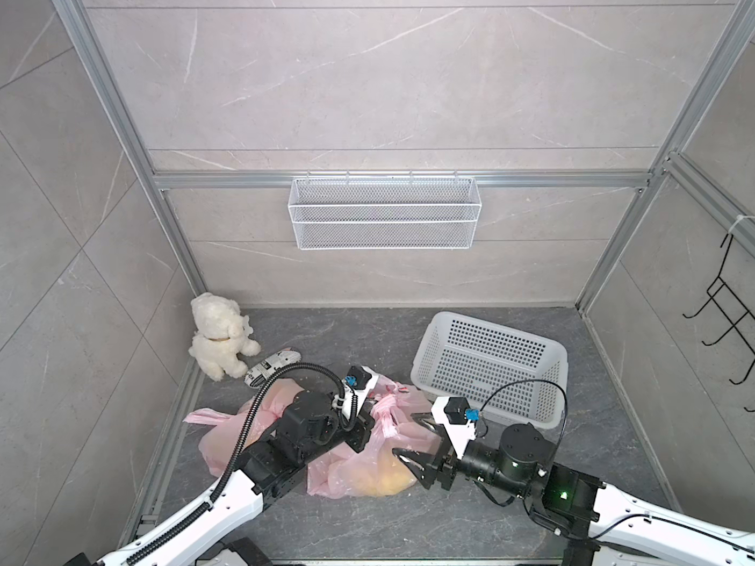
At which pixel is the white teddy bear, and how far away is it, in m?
(220, 343), 0.997 m
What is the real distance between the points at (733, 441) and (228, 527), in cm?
92.2
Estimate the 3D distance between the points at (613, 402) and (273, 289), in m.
1.02
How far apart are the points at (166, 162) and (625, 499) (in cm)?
110.9
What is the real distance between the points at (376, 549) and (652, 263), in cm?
94.3
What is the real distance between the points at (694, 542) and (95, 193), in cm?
112.5
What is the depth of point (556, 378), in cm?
96.6
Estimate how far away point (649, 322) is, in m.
0.99
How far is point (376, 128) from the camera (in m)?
0.86
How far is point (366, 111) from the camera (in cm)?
83.3
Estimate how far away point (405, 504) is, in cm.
85.4
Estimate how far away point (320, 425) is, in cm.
57.6
